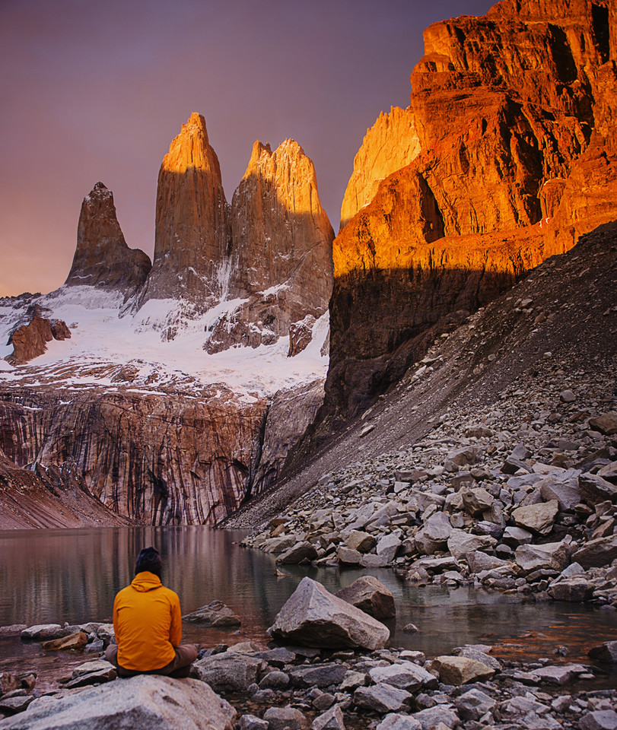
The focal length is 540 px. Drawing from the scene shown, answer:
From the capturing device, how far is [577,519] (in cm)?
1191

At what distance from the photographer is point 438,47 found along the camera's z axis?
49.4 m

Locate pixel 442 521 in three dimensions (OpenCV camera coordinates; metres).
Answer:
(3.45, 4.03, 14.00)

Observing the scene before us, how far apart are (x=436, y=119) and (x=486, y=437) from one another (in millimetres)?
36400

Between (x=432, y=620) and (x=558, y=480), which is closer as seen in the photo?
(x=432, y=620)

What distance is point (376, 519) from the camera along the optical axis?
1652 cm

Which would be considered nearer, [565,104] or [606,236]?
[606,236]

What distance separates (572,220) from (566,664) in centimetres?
3691

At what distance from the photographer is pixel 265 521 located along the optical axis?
34188 mm

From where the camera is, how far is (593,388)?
20.7m

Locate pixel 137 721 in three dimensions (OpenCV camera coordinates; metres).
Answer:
(-1.23, 2.56, 3.90)

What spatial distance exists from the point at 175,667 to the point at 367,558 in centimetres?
1069

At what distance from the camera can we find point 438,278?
140 ft

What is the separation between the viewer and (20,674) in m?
6.89

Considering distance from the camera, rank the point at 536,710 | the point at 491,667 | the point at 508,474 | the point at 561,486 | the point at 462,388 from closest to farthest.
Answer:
the point at 536,710, the point at 491,667, the point at 561,486, the point at 508,474, the point at 462,388

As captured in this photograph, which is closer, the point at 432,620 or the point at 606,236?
the point at 432,620

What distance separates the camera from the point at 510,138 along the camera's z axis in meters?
43.1

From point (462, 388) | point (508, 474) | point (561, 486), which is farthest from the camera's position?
point (462, 388)

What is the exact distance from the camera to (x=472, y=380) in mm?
30125

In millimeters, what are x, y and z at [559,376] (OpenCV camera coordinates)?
(11105, 488, 24000)

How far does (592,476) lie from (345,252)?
39854 mm

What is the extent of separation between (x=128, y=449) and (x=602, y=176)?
2587 inches

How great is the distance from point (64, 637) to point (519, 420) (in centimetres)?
1721
